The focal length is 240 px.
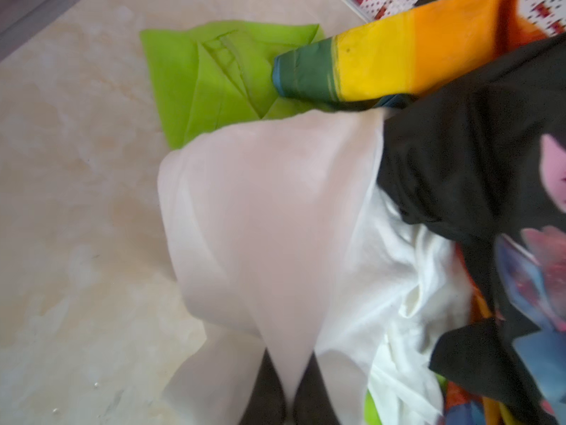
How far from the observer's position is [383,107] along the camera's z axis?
19.3cm

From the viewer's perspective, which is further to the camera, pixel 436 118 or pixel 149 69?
pixel 149 69

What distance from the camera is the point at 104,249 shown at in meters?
0.160

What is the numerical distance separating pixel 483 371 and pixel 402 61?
21.0cm

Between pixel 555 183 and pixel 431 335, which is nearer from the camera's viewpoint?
pixel 555 183

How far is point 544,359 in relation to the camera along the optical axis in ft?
0.414

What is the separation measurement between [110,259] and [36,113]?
103mm

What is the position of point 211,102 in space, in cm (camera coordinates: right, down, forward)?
(-5.8, -8.4, 19.5)

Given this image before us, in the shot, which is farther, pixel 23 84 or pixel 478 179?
pixel 23 84

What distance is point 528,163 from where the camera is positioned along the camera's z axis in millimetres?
118

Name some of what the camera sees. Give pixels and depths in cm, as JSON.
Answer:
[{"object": "black garment", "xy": [476, 147], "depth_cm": 13.9}, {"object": "lime green cloth", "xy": [208, 73], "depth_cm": 19.7}]

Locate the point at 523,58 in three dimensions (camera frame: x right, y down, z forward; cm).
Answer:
(14.8, -8.9, 14.2)

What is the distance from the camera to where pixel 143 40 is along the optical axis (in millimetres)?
195

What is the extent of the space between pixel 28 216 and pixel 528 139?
28.6 cm

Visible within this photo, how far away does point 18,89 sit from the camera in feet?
0.526

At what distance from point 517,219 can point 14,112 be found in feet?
0.998

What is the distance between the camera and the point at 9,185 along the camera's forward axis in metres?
0.149

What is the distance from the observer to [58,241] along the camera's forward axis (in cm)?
15.3
